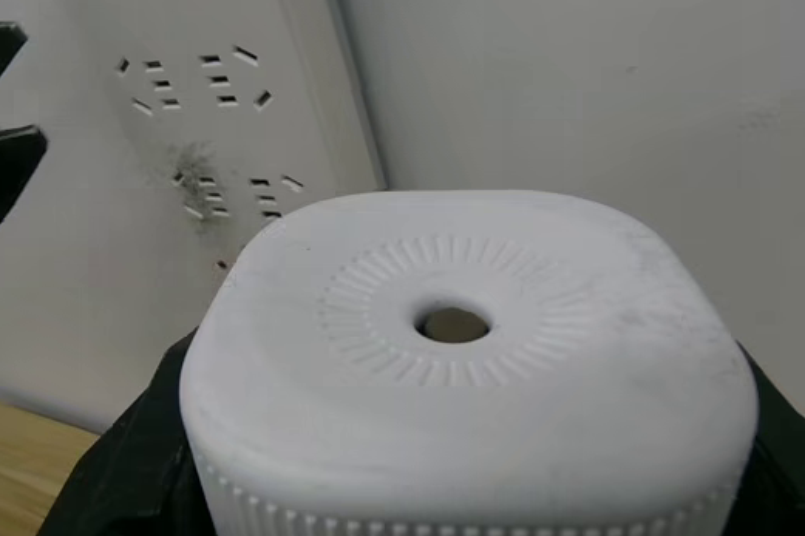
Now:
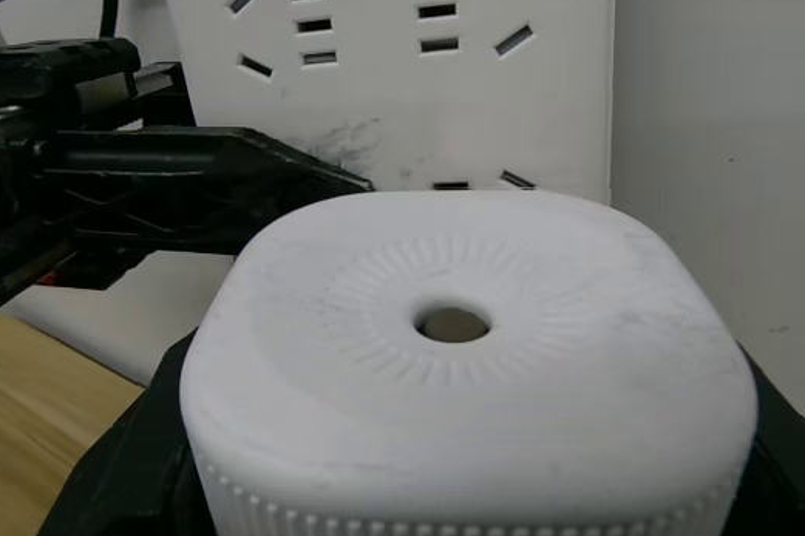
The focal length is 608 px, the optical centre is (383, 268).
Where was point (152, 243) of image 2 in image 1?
moved
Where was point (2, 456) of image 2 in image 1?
[7, 534]
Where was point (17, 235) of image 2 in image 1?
moved
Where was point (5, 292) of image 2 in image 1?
moved
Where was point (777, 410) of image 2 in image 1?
on the gripper
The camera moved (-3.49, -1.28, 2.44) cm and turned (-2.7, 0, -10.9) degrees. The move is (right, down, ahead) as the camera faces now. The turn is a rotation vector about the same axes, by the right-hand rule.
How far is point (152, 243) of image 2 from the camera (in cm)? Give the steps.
In image 1: it moved, so can't triangulate
Depth ~ 13.2 cm
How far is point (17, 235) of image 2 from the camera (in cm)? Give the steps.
In image 1: it moved, so can't triangulate
Depth ~ 12.8 cm
